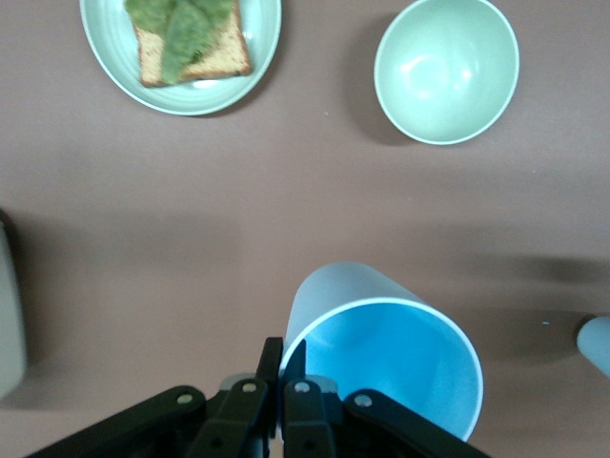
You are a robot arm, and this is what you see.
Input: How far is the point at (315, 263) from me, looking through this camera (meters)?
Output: roughly 0.447 m
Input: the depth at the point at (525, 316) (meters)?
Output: roughly 0.460 m
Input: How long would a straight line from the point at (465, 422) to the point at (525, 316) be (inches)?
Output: roughly 15.2 in
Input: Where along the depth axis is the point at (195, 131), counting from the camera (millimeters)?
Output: roughly 412 mm
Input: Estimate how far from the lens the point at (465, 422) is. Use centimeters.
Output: roughly 13.9 cm
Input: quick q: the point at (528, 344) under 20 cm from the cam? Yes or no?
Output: no
